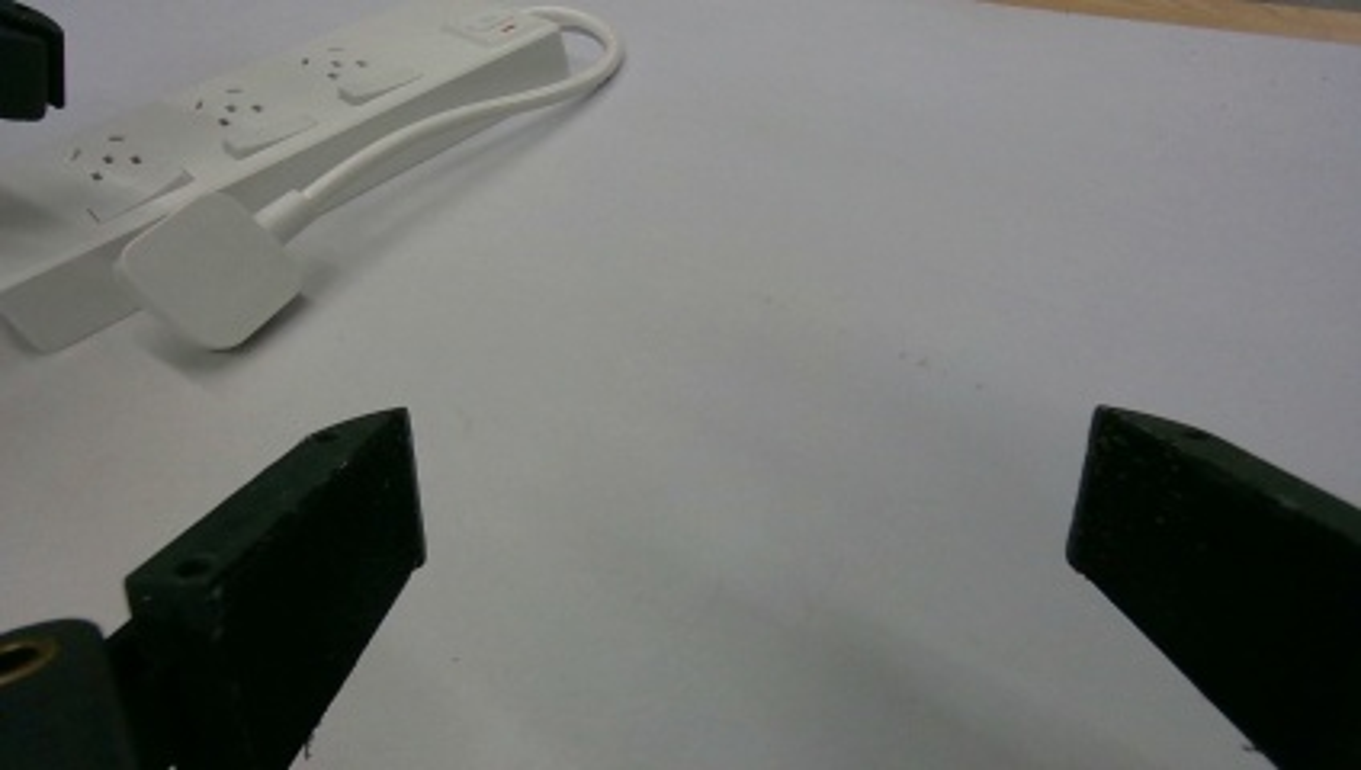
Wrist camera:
- the plug at (x=207, y=267) width across: 3.7 cm
- camera depth of the white rectangular plastic power strip at (x=242, y=136): 23.8 cm
- straight-line distance the plug at (x=207, y=267) to the white rectangular plastic power strip at (x=242, y=136): 7.4 cm
- the plug at (x=207, y=267) distance from viewpoint: 19.0 cm
